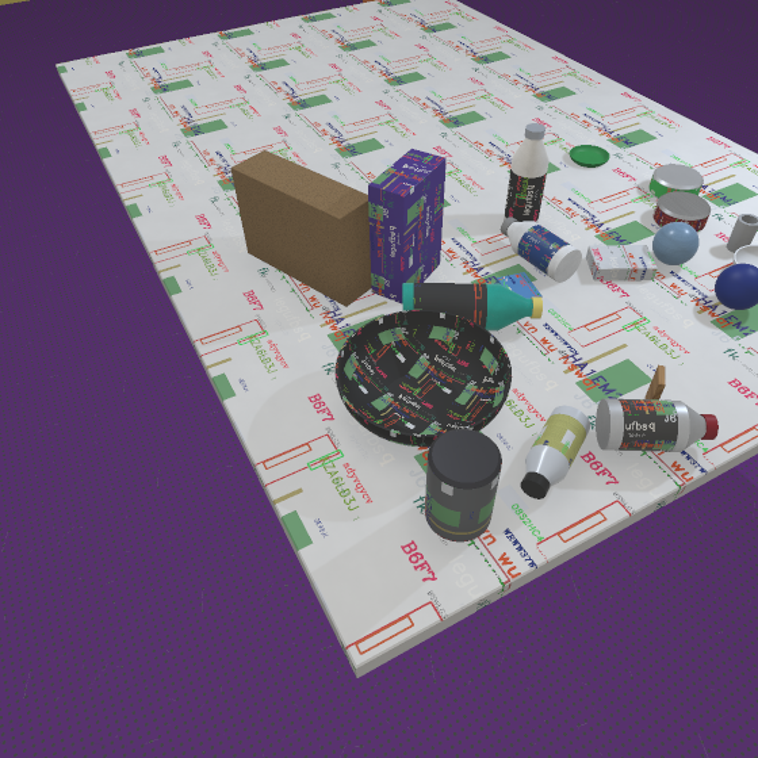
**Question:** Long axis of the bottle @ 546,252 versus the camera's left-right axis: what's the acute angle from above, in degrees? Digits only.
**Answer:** 56

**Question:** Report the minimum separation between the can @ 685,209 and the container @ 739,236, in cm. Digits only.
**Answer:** 4.6

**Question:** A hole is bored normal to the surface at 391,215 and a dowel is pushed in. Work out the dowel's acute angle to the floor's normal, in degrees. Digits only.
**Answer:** 90

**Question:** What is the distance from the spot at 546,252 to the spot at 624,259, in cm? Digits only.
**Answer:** 12.8

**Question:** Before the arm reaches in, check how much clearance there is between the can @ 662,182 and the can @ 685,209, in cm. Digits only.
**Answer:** 1.0

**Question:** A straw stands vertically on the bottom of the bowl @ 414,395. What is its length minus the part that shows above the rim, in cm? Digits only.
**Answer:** 6.3

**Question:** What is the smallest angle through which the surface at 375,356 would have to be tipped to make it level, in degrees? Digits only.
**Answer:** 41

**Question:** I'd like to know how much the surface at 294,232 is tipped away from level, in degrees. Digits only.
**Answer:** 90

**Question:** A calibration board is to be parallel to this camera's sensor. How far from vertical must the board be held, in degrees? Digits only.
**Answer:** 47

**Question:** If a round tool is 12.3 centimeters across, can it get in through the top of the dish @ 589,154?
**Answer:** no

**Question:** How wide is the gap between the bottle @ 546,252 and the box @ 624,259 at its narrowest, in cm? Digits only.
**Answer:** 2.2

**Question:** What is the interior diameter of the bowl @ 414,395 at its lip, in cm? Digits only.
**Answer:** 20.9

